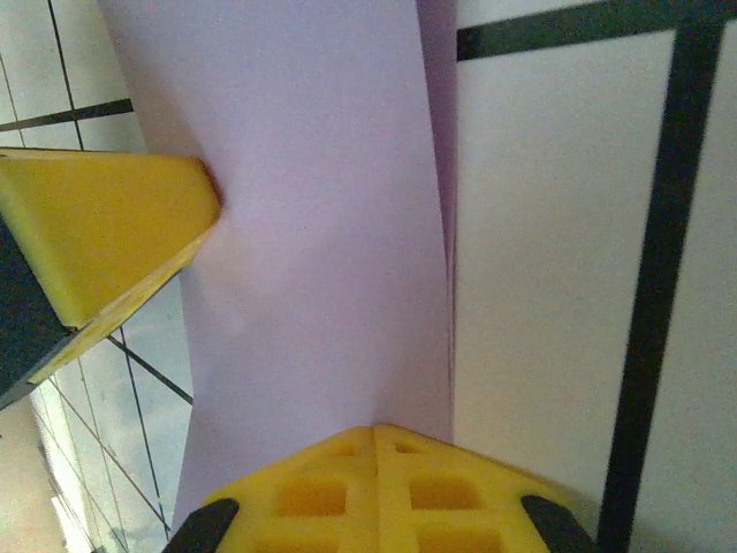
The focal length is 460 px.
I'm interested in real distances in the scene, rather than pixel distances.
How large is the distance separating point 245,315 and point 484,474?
0.068 meters

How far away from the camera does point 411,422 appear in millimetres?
84

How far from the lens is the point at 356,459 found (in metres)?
0.075

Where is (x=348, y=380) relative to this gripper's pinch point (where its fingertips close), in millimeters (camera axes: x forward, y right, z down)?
(0, -6, -14)

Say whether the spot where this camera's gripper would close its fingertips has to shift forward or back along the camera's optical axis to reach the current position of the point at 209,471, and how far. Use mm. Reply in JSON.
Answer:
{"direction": "forward", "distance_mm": 55}

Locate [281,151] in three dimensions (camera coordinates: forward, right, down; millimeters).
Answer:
(89, -17, -25)

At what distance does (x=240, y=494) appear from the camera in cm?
6.5

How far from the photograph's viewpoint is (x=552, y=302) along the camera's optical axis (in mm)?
60

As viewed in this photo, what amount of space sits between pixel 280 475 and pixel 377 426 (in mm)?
23

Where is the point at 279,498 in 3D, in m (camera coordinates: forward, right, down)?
(0.068, -0.013, 0.032)

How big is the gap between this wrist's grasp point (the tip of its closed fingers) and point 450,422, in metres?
0.022

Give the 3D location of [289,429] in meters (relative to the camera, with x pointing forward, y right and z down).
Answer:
(0.112, -0.019, 0.037)

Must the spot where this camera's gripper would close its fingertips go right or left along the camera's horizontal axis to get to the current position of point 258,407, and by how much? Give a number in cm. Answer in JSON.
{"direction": "left", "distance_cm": 3.1}

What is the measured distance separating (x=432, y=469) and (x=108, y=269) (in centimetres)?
6.8

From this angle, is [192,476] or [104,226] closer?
[104,226]

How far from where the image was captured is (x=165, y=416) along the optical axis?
174 mm

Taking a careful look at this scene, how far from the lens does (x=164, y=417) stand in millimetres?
175

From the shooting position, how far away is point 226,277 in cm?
11.5

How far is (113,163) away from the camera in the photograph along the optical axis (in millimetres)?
89

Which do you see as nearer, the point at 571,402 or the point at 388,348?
the point at 571,402

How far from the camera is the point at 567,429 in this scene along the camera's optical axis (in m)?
0.063

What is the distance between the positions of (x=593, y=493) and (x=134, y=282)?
0.087 metres

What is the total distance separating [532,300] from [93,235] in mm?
77

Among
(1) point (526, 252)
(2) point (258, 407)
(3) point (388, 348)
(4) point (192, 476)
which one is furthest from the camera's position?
(4) point (192, 476)

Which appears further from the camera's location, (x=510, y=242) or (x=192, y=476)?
(x=192, y=476)

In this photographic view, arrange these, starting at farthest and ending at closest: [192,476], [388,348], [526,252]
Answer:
[192,476] > [388,348] > [526,252]
